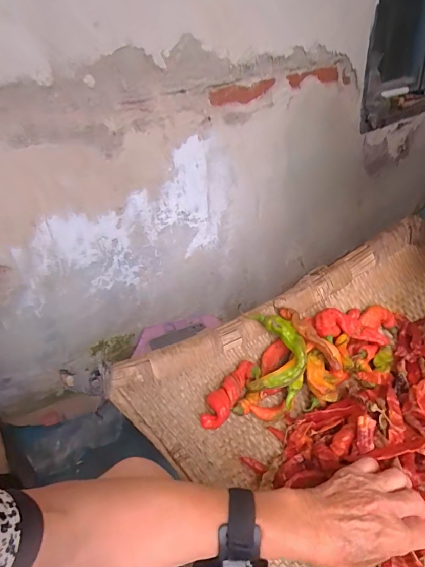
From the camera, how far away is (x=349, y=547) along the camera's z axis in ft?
0.991

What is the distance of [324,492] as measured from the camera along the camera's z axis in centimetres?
33.8

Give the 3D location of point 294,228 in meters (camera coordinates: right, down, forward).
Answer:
(0.266, -0.178, 1.167)

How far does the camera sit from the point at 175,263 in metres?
0.944

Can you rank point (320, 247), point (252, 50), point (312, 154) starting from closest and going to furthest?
point (252, 50), point (312, 154), point (320, 247)

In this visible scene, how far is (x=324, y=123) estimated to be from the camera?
101.0 centimetres

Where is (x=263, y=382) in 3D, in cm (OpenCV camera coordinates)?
(7.2, 13.8, 50.5)

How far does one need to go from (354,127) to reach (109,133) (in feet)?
2.598

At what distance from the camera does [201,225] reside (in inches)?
37.09

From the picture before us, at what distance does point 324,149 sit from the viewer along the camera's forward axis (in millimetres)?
1066

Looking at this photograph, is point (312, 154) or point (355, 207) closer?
point (312, 154)

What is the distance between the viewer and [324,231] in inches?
50.24

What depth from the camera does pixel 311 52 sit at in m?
0.887

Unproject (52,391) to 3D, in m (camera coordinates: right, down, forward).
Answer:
(-0.387, 0.262, 0.870)

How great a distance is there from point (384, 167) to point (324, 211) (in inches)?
14.06

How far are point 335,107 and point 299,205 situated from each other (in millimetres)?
292

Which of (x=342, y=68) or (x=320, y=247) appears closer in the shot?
(x=342, y=68)

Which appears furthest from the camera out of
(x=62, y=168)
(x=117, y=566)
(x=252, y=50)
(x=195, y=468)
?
(x=252, y=50)

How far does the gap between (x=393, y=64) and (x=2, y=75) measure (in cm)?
131.8

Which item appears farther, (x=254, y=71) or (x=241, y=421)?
(x=254, y=71)

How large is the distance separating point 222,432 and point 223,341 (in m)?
0.128

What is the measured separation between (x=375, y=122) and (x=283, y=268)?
0.560m

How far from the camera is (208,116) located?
80.4 centimetres
